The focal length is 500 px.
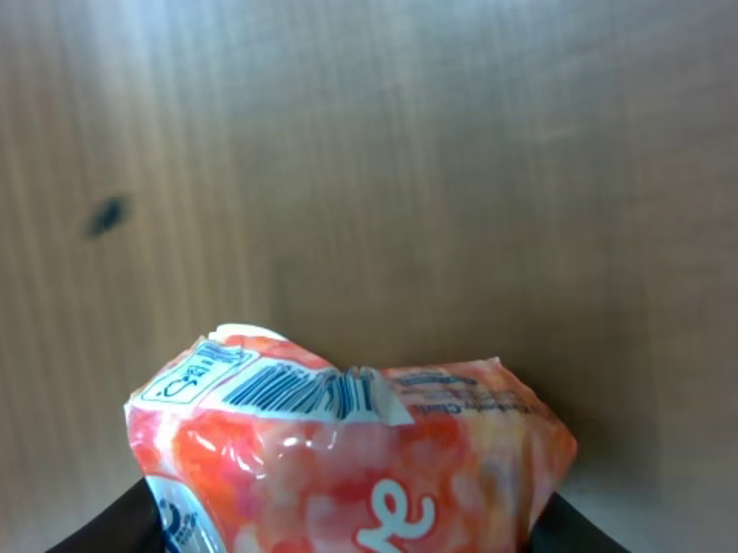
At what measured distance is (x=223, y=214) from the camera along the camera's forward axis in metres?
0.10

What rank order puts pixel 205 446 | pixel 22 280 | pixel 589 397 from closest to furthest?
pixel 205 446 → pixel 589 397 → pixel 22 280

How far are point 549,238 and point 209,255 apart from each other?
2.63 inches

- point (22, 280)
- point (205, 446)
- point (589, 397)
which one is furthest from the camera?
point (22, 280)

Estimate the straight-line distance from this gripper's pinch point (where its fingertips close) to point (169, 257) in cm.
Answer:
5.6

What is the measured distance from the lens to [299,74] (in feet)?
0.30

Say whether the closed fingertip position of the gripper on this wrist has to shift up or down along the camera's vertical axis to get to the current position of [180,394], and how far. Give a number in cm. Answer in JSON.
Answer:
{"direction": "up", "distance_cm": 1.7}

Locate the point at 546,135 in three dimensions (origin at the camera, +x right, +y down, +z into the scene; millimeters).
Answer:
(30, -24, 85)

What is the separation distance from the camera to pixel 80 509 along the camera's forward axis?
0.411 ft

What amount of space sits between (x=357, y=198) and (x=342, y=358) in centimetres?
3.2

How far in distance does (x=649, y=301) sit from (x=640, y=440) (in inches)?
0.99

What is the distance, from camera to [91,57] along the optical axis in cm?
10.2

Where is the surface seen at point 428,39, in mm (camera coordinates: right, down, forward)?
(10, -41, 87)

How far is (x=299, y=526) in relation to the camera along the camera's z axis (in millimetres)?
62

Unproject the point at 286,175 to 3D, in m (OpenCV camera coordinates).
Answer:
(-0.016, -0.020, 0.097)

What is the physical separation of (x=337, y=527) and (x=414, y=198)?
0.06m

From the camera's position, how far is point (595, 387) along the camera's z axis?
9.0 centimetres

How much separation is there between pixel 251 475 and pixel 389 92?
67 mm

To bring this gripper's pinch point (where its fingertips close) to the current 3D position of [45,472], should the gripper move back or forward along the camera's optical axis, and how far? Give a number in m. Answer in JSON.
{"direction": "forward", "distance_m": 0.031}

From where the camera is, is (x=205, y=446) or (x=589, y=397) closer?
(x=205, y=446)

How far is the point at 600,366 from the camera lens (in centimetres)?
9.0

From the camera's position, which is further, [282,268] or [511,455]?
[282,268]

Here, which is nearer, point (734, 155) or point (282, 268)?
point (734, 155)

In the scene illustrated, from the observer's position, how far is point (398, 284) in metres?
0.10

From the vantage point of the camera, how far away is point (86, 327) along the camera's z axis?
115 mm

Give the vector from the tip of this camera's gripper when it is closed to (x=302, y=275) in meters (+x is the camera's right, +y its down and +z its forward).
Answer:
(-0.009, -0.035, 0.005)
